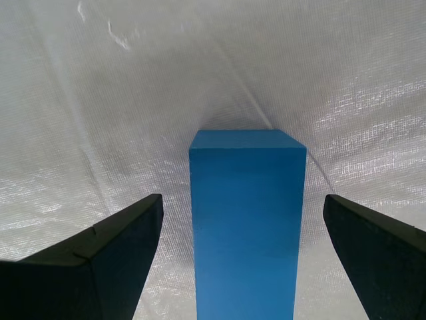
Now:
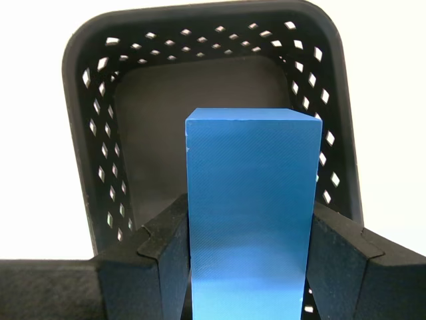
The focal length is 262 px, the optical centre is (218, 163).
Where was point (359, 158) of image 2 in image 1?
out of view
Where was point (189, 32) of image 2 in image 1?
out of view
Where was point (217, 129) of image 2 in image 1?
moved
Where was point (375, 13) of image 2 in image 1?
out of view
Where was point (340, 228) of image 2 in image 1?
on the gripper
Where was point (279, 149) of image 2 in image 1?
moved
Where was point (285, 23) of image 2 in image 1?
out of view
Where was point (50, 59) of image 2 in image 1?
out of view
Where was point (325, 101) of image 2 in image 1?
out of view
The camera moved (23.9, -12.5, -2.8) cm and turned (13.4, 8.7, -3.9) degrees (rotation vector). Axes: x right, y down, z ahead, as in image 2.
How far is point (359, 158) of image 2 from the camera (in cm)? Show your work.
Match in image 1: out of view, so can't triangulate
Depth: about 19.9 cm
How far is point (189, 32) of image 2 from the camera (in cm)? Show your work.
Match in image 1: out of view, so can't triangulate
Depth: about 13.8 cm
